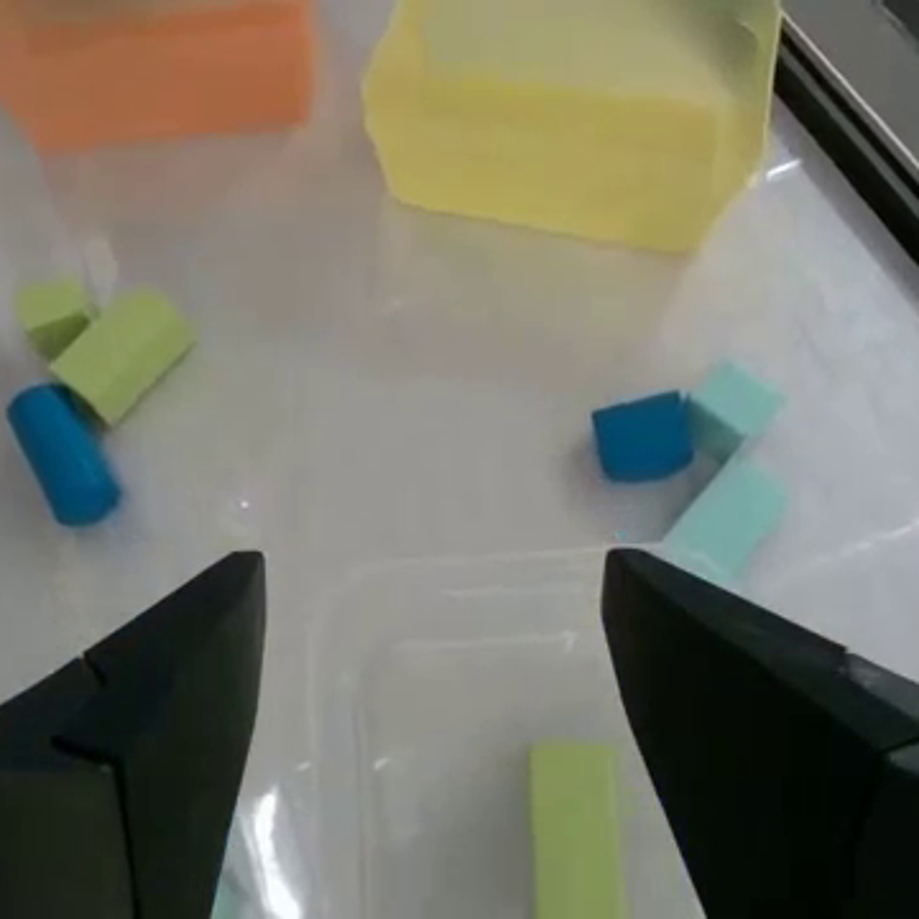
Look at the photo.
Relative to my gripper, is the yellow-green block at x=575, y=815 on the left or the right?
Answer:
right
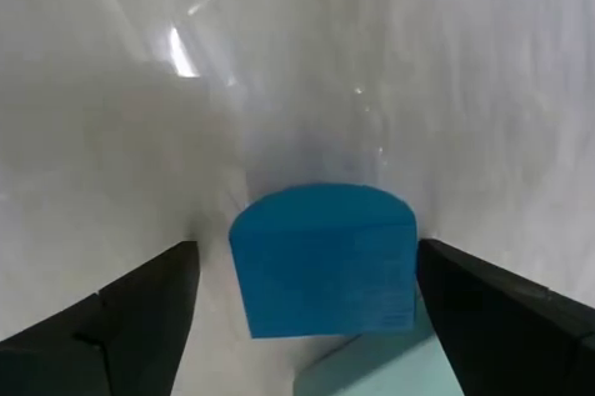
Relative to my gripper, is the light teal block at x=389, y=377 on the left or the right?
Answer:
right
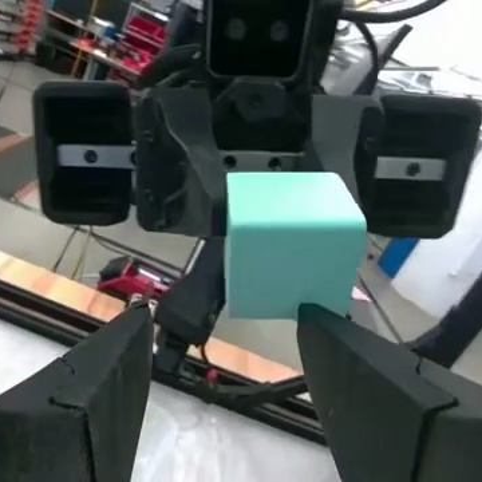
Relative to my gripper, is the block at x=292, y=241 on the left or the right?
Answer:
right
